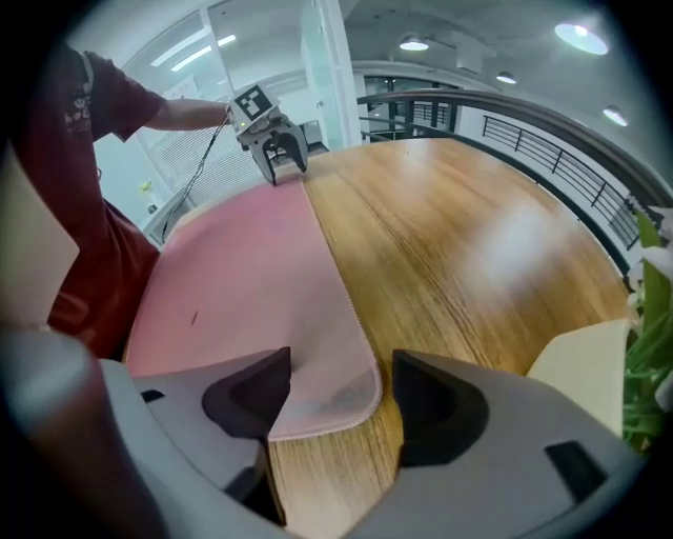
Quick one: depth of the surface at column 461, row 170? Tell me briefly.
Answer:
Its depth is about 26.4 centimetres.
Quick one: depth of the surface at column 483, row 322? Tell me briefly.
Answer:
Its depth is about 10.7 centimetres.
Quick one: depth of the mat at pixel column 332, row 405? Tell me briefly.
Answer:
Its depth is about 9.4 centimetres.
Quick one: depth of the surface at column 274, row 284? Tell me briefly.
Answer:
Its depth is about 16.1 centimetres.
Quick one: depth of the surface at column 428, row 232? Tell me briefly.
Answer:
Its depth is about 17.3 centimetres.
